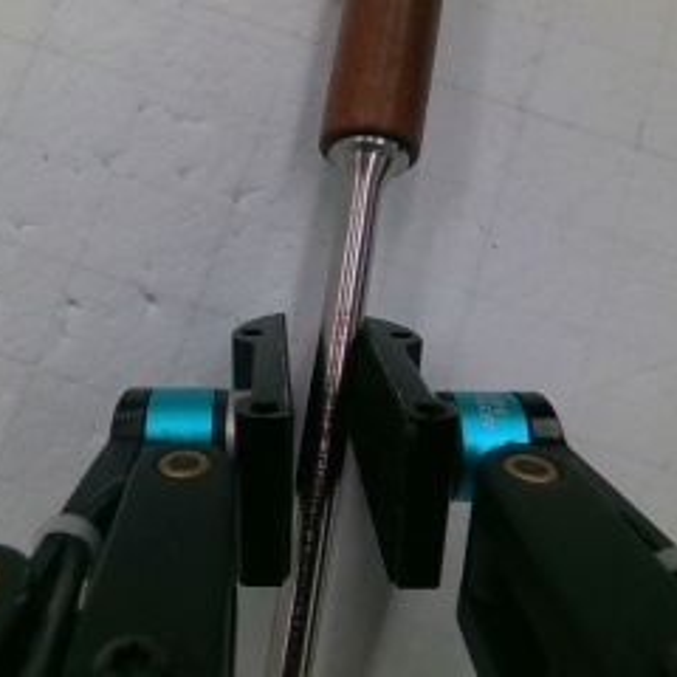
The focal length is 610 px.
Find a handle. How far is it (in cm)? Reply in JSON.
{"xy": [379, 80], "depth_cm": 9.2}
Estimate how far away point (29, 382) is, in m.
0.110
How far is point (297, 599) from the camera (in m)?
0.087
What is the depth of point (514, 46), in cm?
12.3
